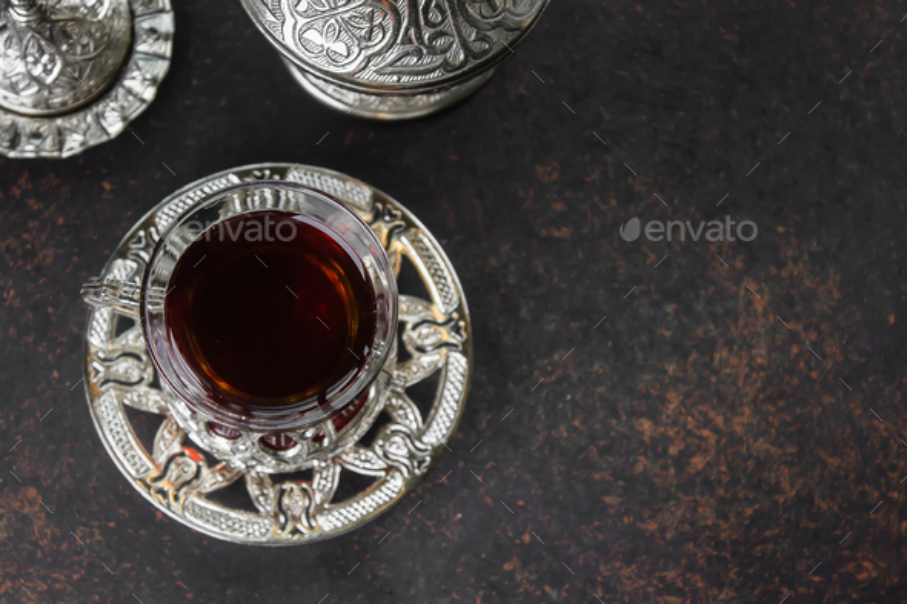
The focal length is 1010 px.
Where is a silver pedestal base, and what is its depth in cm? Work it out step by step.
Location: (386, 102)
Edge pixels: (294, 77), (474, 92)
Size in the image = √((474 - 294)² + (92 - 77)²) = 181 px
Real size ≈ 5.2 cm
Depth = focal length × real size / size in the image = 1010 × 5.2 / 181 = 29.0 cm
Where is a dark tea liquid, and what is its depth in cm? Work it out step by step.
Location: (271, 311)
Edge pixels: (166, 300), (374, 321)
Size in the image = √((374 - 166)² + (321 - 300)²) = 209 px
Real size ≈ 5.3 cm
Depth = focal length × real size / size in the image = 1010 × 5.3 / 209 = 25.6 cm
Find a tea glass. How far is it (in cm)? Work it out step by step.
Location: (192, 231)
Edge pixels: (82, 289), (395, 317)
Size in the image = √((395 - 82)² + (317 - 289)²) = 314 px
Real size ≈ 7.8 cm
Depth = focal length × real size / size in the image = 1010 × 7.8 / 314 = 25.1 cm
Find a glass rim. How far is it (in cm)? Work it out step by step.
Location: (299, 408)
Edge pixels: (142, 328), (397, 312)
Size in the image = √((397 - 142)² + (328 - 312)²) = 256 px
Real size ≈ 6.2 cm
Depth = focal length × real size / size in the image = 1010 × 6.2 / 256 = 24.5 cm
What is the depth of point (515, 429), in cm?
29.4
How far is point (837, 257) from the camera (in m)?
0.304
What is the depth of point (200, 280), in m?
0.256
